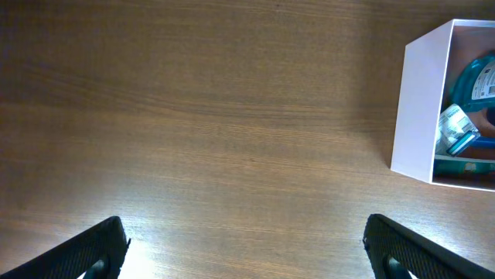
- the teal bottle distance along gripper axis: 25.8 centimetres.
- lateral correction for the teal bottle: Right.
